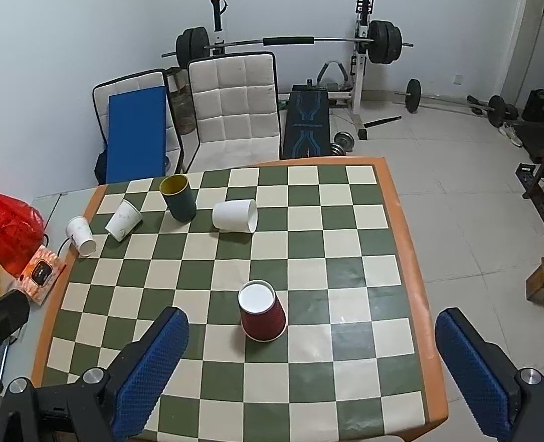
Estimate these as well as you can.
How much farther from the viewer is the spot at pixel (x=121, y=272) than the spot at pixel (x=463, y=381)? about 59.9 cm
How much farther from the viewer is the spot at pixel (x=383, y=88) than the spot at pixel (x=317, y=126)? about 46.2 cm
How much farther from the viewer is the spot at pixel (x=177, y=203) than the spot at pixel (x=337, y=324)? about 15.1 cm
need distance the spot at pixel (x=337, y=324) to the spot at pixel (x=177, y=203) about 44.9 cm
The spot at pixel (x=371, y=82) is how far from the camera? about 235.0 cm
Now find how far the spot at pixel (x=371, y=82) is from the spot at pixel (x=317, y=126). about 89.3 cm
